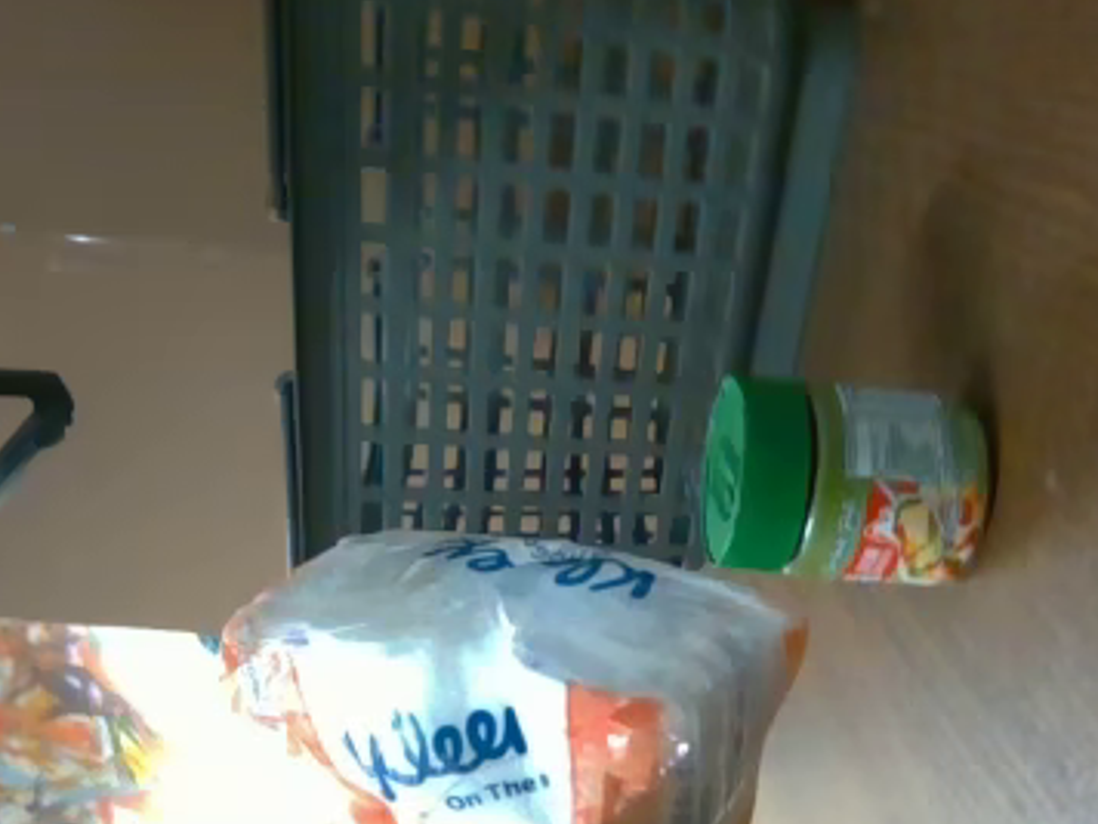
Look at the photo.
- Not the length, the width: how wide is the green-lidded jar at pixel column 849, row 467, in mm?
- 63 mm.
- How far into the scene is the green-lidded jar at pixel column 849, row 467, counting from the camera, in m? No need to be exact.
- 0.31 m.
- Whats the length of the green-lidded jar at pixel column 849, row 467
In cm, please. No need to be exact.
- 9 cm.
